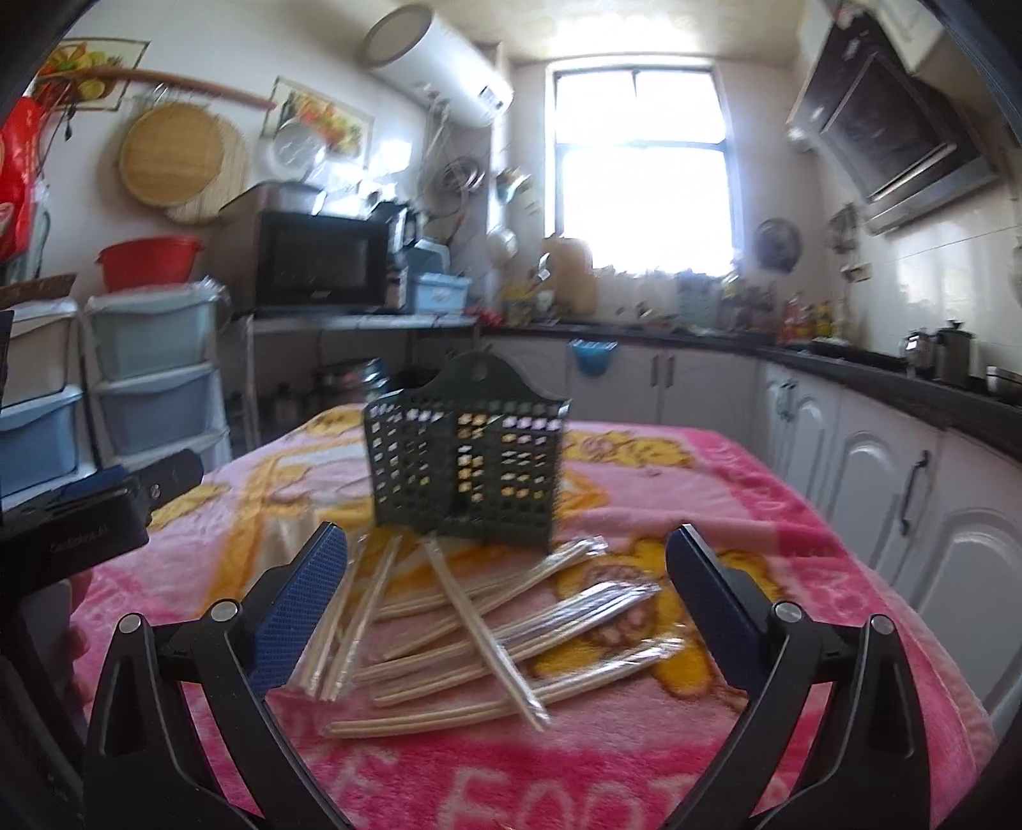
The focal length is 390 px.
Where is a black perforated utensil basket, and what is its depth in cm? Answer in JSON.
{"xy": [463, 451], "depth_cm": 32.8}
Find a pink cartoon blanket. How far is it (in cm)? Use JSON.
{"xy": [608, 747], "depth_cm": 14.0}
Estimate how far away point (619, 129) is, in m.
1.922
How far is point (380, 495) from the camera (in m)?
0.354
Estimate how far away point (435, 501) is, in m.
0.342
